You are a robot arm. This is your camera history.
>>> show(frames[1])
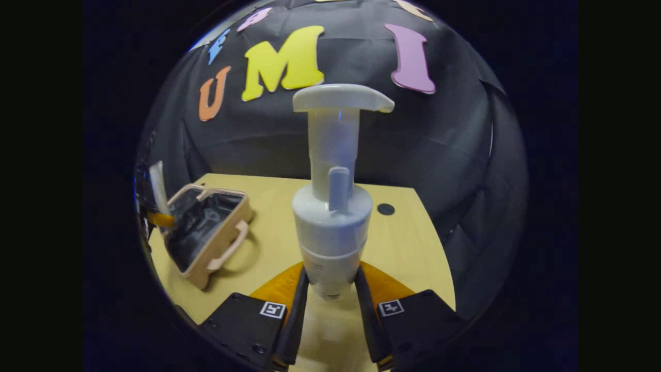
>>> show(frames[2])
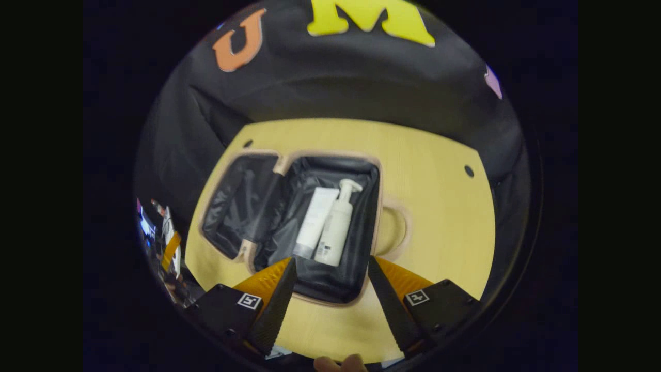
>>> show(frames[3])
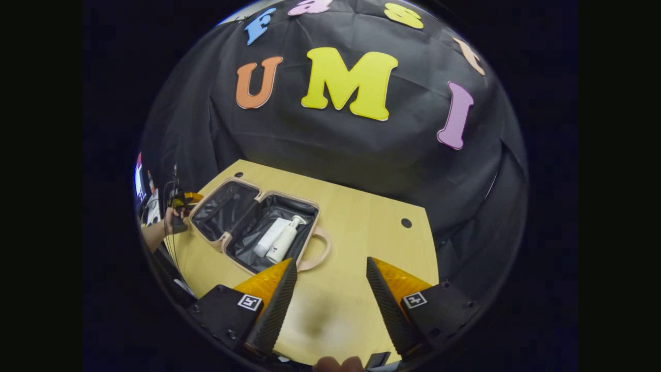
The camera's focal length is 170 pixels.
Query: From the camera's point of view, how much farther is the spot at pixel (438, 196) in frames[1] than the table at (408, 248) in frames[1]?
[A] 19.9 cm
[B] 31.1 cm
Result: [B] 31.1 cm
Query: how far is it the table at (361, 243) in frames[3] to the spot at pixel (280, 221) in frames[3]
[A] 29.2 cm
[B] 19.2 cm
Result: [A] 29.2 cm
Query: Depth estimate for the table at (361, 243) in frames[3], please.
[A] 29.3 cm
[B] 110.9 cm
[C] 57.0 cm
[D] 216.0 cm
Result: [C] 57.0 cm
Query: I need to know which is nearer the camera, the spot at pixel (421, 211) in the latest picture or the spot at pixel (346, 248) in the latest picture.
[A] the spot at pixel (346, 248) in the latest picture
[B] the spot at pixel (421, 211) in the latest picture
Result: [A] the spot at pixel (346, 248) in the latest picture
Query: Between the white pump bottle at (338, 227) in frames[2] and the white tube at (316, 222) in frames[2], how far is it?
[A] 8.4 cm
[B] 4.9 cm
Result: [B] 4.9 cm
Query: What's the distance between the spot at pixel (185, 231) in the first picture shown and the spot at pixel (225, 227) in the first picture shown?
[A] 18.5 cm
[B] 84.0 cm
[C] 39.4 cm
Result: [A] 18.5 cm
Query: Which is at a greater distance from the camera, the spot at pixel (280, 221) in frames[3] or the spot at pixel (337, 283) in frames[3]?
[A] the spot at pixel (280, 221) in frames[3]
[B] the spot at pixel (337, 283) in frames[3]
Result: [A] the spot at pixel (280, 221) in frames[3]
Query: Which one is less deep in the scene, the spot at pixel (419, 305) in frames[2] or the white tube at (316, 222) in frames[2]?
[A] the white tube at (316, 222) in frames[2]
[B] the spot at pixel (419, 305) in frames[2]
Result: [B] the spot at pixel (419, 305) in frames[2]
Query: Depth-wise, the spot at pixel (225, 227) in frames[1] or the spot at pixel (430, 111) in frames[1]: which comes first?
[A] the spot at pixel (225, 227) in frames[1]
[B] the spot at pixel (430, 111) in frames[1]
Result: [A] the spot at pixel (225, 227) in frames[1]
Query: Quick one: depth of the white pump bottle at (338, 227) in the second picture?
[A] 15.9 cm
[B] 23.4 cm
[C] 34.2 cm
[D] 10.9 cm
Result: [C] 34.2 cm
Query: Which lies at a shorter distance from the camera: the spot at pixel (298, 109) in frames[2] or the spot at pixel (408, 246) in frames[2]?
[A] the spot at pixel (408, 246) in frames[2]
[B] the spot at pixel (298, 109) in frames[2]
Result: [A] the spot at pixel (408, 246) in frames[2]
